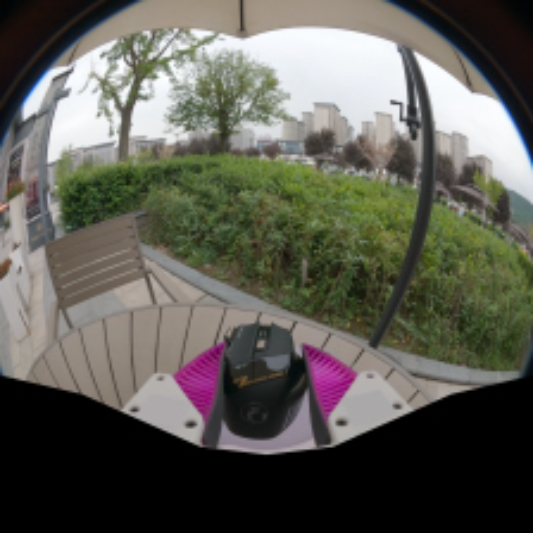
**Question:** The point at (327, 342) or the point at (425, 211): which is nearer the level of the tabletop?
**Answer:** It's the point at (327, 342).

